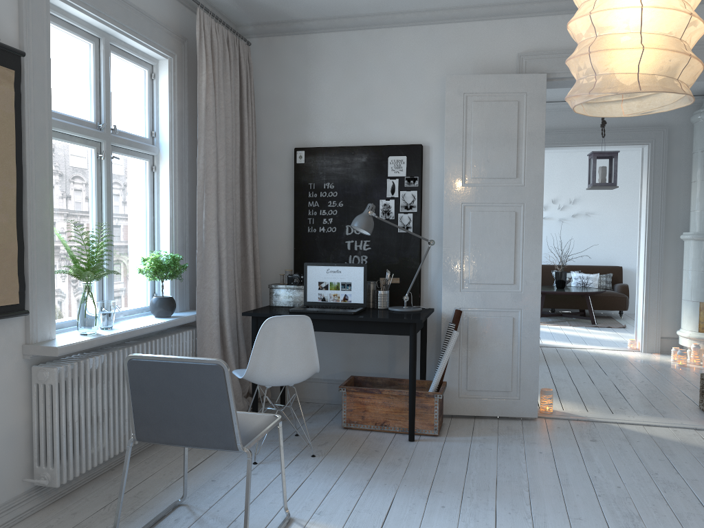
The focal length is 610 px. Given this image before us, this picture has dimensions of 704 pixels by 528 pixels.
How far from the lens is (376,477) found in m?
3.16

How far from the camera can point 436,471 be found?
3263mm

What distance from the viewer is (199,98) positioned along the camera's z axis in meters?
3.76

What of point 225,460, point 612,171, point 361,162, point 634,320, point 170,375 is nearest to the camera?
point 170,375

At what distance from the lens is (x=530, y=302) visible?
4.15 meters

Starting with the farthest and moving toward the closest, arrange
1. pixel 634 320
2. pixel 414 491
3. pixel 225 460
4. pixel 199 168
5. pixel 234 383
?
1. pixel 634 320
2. pixel 234 383
3. pixel 199 168
4. pixel 225 460
5. pixel 414 491

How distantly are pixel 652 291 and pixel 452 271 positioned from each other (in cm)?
373

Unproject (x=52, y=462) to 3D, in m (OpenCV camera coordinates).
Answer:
(-1.35, 0.84, 2.74)

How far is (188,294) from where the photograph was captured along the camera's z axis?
4.07 metres

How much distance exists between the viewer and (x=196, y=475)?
10.4 feet

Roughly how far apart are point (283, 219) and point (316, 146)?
599 millimetres

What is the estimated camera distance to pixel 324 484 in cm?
306

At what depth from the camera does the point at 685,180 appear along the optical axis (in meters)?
6.69

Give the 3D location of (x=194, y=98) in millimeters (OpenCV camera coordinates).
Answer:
(-1068, -1200, 4144)

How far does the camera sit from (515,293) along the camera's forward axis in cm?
415

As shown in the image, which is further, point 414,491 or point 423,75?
point 423,75

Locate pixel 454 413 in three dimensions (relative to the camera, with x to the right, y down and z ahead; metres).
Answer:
(0.71, 0.96, 4.23)

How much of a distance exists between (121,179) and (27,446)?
157 centimetres

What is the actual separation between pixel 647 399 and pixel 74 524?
13.6 feet

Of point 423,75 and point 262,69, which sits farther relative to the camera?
point 262,69

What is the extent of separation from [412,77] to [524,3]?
0.87 meters

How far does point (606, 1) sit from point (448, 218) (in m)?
2.65

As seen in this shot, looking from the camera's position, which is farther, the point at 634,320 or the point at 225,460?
the point at 634,320
